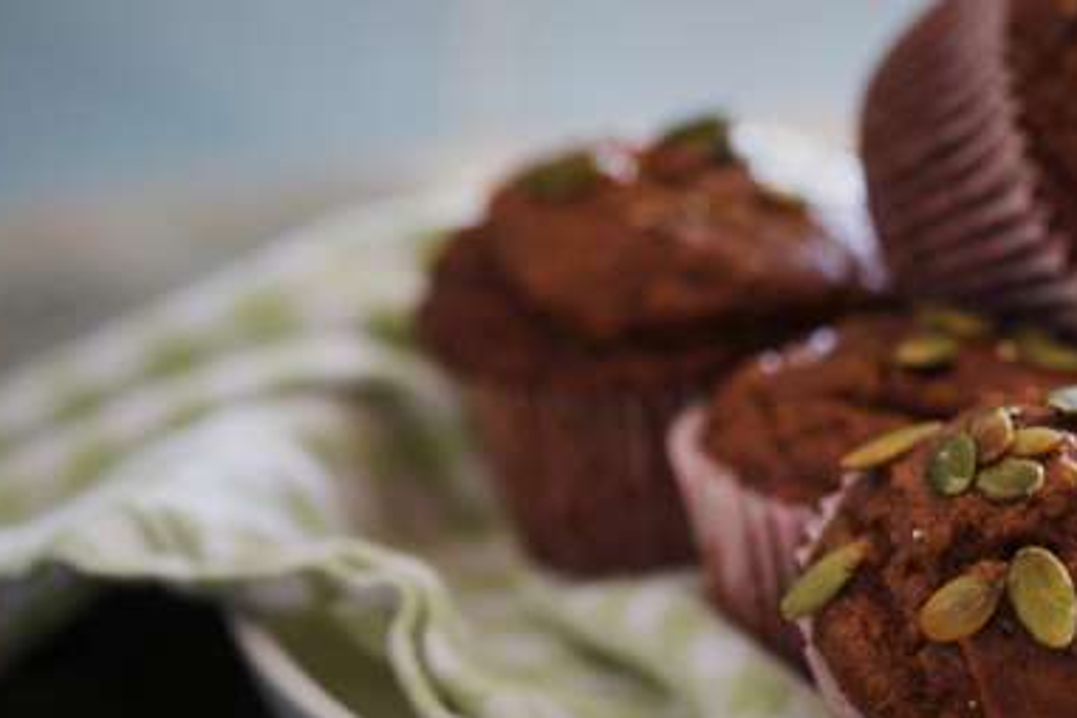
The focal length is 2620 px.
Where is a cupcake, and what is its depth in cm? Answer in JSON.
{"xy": [634, 318], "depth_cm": 40.1}
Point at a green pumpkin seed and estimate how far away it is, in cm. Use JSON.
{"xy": [1044, 597], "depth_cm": 29.7}
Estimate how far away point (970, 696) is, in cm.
29.9
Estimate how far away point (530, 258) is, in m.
0.41
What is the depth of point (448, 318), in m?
0.43
